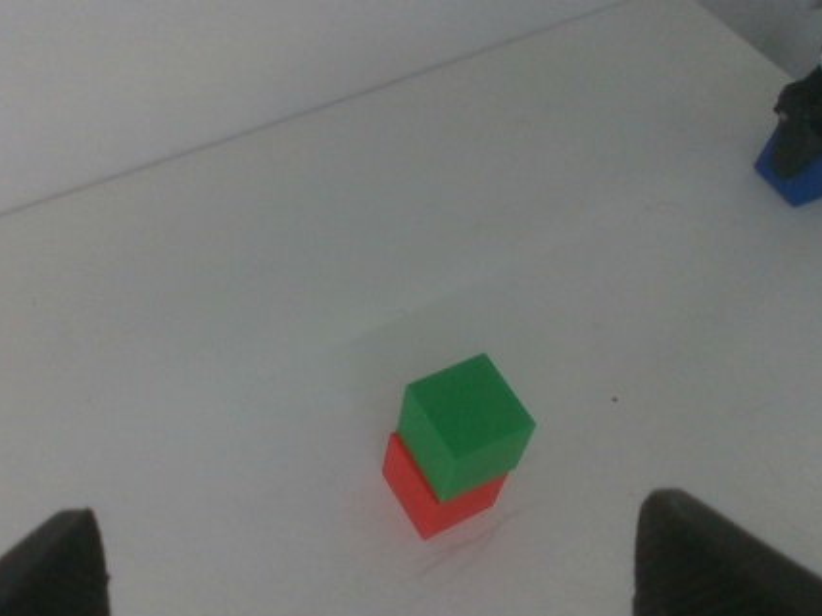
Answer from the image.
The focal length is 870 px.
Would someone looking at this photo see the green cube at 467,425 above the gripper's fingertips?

Yes.

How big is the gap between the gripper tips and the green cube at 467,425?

321 mm.

